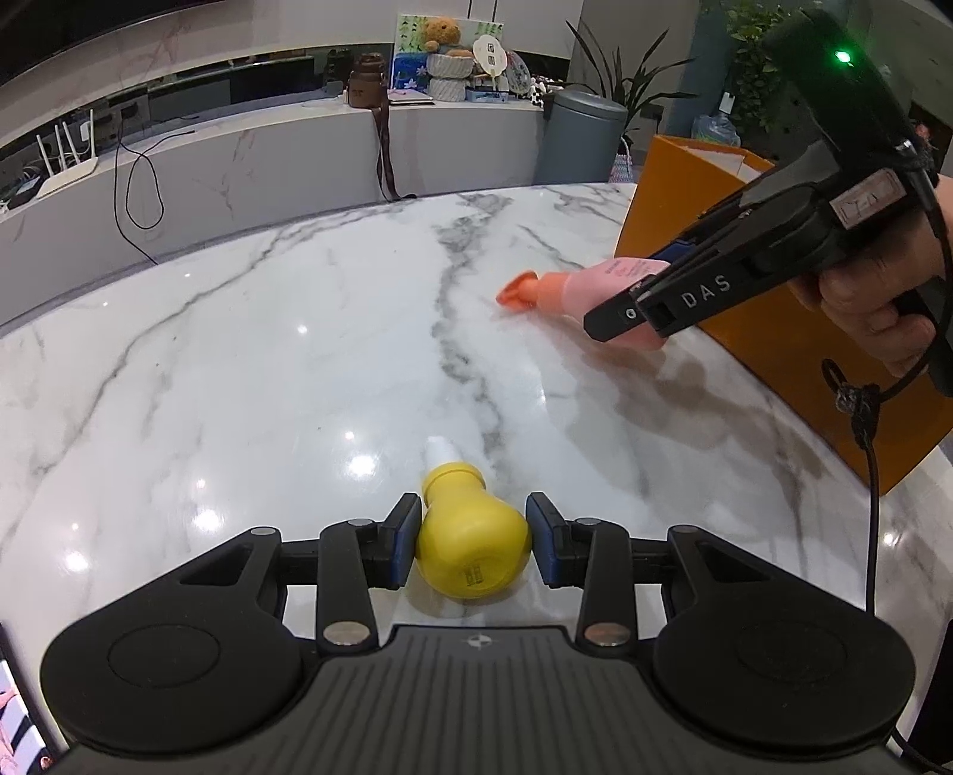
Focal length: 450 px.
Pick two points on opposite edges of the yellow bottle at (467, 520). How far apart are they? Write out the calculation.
True size ~ 3.1 cm
Endpoints: (423, 516), (528, 526)
Apparent size = sqrt((528 - 423)**2 + (526 - 516)**2) = 105 px
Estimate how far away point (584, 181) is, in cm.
129.5
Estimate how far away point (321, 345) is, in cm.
24.3
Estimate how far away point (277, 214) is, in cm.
108.1
